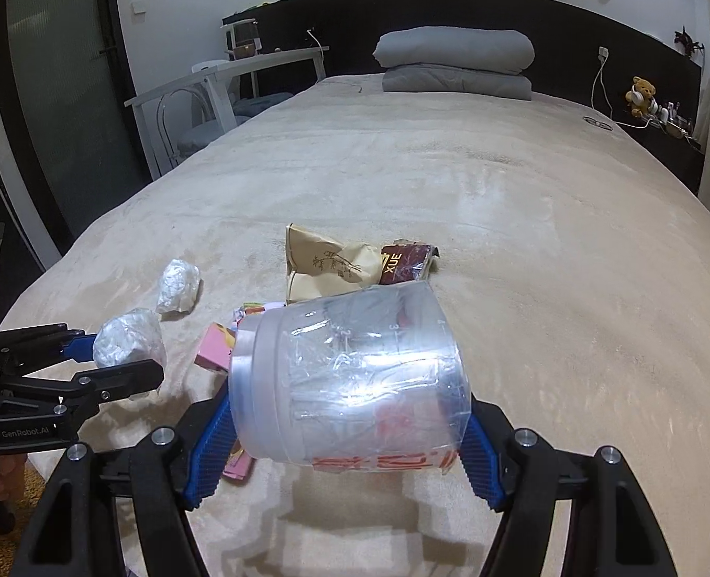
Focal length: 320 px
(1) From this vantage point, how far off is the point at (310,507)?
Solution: The camera depth at the point at (310,507) is 17.2 centimetres.
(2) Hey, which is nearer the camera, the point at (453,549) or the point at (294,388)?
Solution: Weighing the point at (453,549) against the point at (294,388) for camera distance, the nearer is the point at (294,388).
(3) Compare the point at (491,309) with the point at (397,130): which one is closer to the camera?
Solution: Of the point at (491,309) and the point at (397,130), the shallower in depth is the point at (491,309).
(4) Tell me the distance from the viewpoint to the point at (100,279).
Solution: The camera sees the point at (100,279) at a depth of 35.6 centimetres.
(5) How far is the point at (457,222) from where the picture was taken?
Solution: As far as I can tell, the point at (457,222) is 35.1 centimetres from the camera.
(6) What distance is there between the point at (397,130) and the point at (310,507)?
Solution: The direct distance between the point at (397,130) and the point at (310,507) works out to 67.5 centimetres.
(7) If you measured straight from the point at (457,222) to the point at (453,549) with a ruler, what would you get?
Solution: The straight-line distance between the point at (457,222) and the point at (453,549) is 32.0 centimetres.
